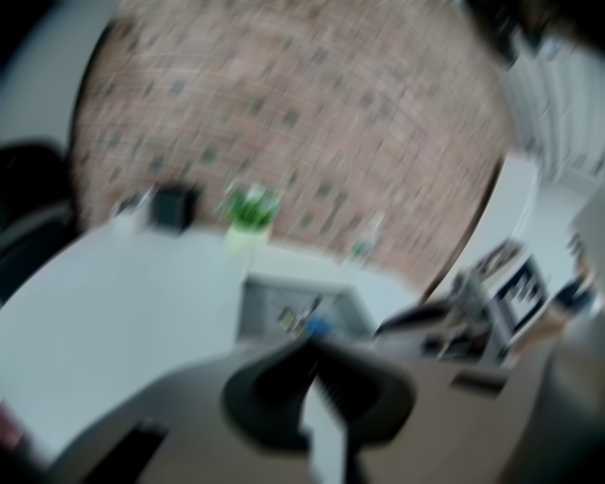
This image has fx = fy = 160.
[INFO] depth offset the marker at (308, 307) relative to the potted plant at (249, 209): -73 mm
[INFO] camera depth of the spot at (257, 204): 379 mm
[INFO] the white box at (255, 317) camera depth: 251 mm
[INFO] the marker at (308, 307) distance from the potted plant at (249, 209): 279 mm
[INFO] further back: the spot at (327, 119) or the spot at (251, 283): the spot at (327, 119)
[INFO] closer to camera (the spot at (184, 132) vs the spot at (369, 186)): the spot at (184, 132)
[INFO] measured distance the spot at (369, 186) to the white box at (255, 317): 571 mm
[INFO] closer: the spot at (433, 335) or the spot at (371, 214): the spot at (433, 335)
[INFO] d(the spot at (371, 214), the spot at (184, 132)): 715 mm
